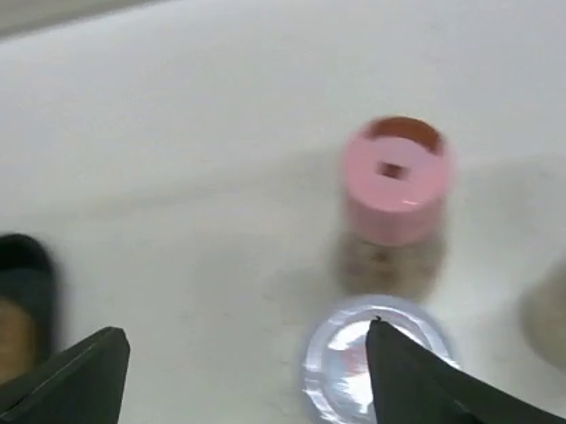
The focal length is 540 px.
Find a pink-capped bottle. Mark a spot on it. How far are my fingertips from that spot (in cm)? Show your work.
Where the fingertips would meet: pixel (245, 337), depth ≈ 14.9 cm
Pink-capped bottle: pixel (395, 160), depth ≈ 22.2 cm
Forward = object depth − fingertip depth = 22.2 − 14.9 = 7.3 cm
Right of the fingertips ≈ 6.0 cm
Down from the fingertips ≈ -6.3 cm
Total distance = √(forward² + right² + down²) = √(7.3² + 6.0² + (-6.3)²) = 11.4 cm
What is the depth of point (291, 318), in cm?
31.8
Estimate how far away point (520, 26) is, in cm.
36.4
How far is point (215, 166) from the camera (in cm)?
36.8
